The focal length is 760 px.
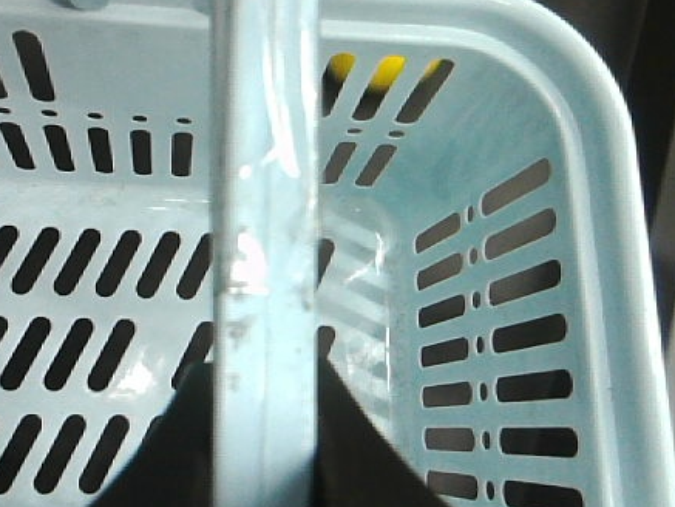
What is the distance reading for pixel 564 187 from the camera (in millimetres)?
242

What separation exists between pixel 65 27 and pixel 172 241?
138mm

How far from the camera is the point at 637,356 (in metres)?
0.219

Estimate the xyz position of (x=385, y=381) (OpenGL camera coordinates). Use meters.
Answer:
(0.021, -0.056, -0.340)

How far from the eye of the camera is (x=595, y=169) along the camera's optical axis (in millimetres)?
237

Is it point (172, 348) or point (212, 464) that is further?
point (172, 348)

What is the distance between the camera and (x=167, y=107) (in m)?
0.270

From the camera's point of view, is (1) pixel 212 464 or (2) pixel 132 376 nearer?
(1) pixel 212 464

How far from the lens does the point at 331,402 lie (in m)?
0.100

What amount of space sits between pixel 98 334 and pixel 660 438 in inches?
8.63

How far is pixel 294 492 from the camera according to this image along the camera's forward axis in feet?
0.276

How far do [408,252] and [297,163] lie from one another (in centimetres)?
24.9

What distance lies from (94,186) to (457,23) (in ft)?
0.582

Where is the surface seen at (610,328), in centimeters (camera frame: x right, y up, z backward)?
(7.6, -2.1, -22.6)

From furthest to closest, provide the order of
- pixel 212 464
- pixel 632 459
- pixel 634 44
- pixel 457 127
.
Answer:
pixel 634 44 > pixel 457 127 > pixel 632 459 > pixel 212 464

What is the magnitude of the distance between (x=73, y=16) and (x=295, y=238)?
0.517 ft

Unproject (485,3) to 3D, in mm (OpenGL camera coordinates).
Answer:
(46, 78, -241)

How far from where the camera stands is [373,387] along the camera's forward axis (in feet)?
1.113

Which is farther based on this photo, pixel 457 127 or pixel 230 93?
pixel 457 127

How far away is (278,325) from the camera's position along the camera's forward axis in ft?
0.295

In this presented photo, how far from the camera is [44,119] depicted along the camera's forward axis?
0.273 metres

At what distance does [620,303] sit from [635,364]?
0.017 metres

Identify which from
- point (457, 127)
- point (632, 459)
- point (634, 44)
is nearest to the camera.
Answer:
point (632, 459)
